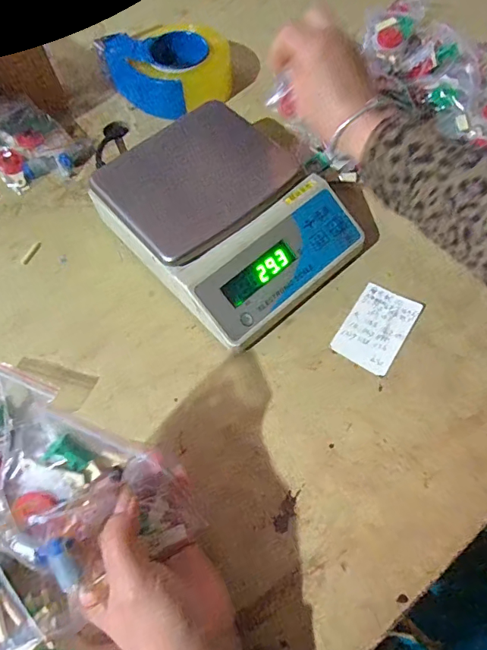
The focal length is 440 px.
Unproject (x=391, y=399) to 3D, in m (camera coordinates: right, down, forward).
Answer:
(0.137, 0.069, 0.404)

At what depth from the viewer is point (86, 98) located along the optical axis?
613mm

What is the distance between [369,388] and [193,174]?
280mm

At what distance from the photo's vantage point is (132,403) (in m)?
0.41

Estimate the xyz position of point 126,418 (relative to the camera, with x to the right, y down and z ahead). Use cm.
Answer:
(-10.8, 8.7, 40.2)

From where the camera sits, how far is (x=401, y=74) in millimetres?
579

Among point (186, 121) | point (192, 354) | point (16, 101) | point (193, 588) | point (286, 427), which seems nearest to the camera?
point (193, 588)

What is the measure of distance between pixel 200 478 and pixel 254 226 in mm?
242

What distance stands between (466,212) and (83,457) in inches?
12.56

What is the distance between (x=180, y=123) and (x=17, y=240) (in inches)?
9.30

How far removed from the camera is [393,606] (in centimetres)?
33.1

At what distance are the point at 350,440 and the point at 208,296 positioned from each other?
183mm

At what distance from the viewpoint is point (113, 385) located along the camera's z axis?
1.388 feet

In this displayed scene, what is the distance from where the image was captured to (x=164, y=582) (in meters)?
0.27

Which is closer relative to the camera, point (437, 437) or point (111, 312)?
point (437, 437)

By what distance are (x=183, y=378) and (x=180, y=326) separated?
57mm

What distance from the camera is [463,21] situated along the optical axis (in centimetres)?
63.2

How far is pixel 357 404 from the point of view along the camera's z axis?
403 mm

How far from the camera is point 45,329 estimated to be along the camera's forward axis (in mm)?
462

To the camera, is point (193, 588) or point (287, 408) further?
point (287, 408)

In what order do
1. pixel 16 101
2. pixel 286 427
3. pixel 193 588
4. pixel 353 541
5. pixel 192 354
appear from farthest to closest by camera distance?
pixel 16 101, pixel 192 354, pixel 286 427, pixel 353 541, pixel 193 588

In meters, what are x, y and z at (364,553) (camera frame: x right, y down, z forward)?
(0.097, 0.183, 0.348)
